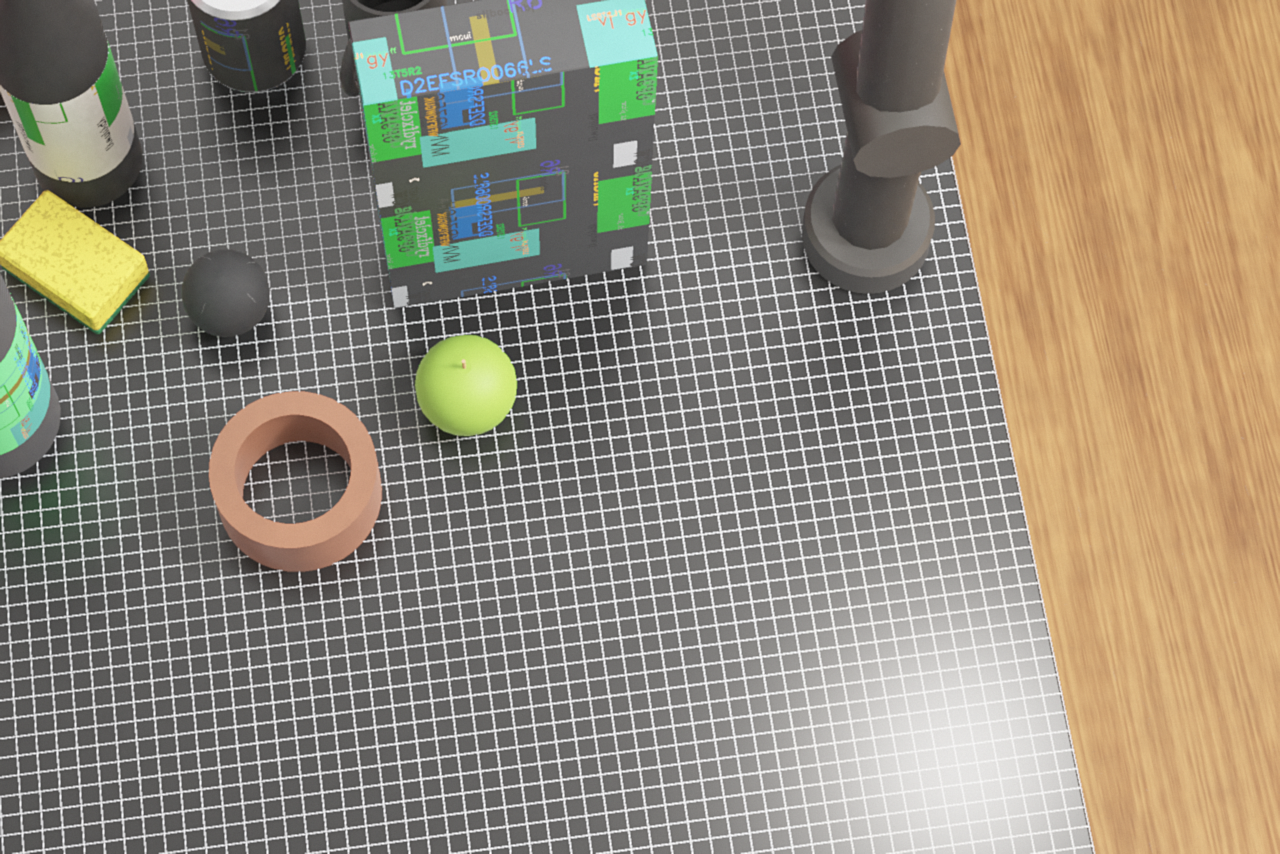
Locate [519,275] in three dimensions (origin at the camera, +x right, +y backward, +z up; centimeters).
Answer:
(-8.2, -189.1, 10.3)

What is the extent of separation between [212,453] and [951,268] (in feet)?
1.709

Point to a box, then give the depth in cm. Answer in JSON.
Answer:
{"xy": [508, 141], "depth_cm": 170.6}

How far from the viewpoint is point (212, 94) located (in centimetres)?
195.9

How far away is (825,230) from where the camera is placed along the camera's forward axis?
1.890 m

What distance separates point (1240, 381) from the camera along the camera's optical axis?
283.9cm

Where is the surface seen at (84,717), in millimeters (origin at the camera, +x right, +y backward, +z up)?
(-358, -1792, -187)

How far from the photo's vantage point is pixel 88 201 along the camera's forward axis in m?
1.916

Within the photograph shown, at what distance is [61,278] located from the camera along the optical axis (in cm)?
187.1

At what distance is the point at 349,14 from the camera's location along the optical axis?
1896mm

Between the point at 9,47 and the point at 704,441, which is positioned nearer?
the point at 9,47

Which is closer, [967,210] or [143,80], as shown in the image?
[143,80]

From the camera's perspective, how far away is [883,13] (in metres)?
1.603

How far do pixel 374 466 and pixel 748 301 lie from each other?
0.948 ft

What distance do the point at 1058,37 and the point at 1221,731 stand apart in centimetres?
77.4

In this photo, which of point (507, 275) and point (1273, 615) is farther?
point (1273, 615)

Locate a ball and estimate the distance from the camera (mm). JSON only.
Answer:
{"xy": [225, 292], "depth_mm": 1842}

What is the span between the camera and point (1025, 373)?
2.838 metres

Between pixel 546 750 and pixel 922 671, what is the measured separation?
25.0 cm
